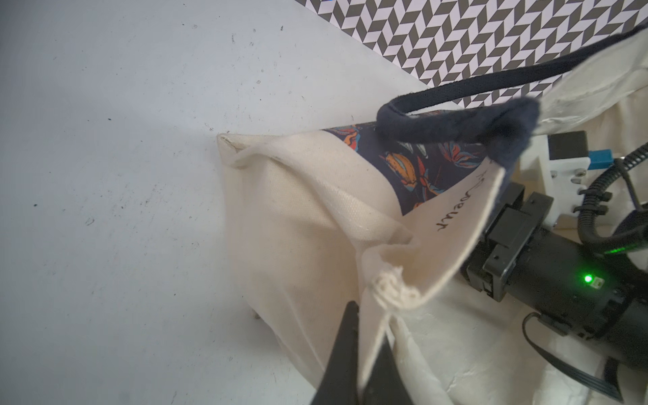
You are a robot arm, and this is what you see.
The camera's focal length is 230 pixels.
(1) Please determine whether pixel x=243, y=81 is closer to the camera than pixel x=575, y=292.
Solution: No
(2) So how far away from us is pixel x=244, y=113 in this picture? Answer in centimetres. A rough figure will do. Digits only.
Solution: 30
(3) How much distance lies between pixel x=516, y=382 and pixel x=243, y=81, point to point? Answer in centimetres. A rough figure will do. Digits only.
Solution: 42
